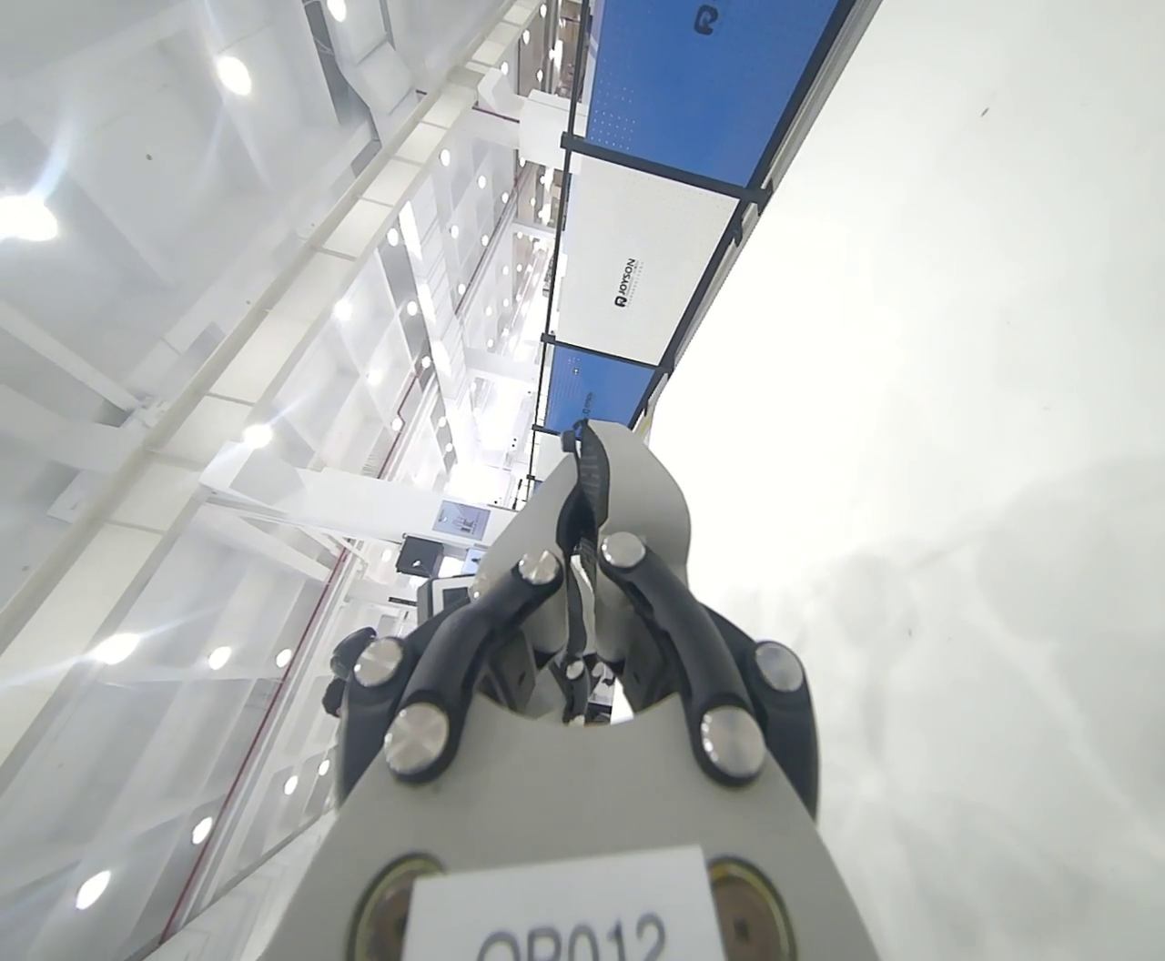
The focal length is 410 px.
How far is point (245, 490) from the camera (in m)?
3.330
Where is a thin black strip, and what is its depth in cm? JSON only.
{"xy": [576, 145], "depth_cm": 214.6}
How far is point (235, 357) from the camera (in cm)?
352.2
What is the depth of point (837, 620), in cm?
20.3
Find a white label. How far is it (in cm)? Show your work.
Pixel: (644, 905)
Endpoints: (410, 904), (713, 904)
Size in the image = 713 - 410 = 303 px
Real size ≈ 3.5 cm
Distance from the camera = focal length × real size / size in the image = 410 × 3.5 / 303 = 4.7 cm
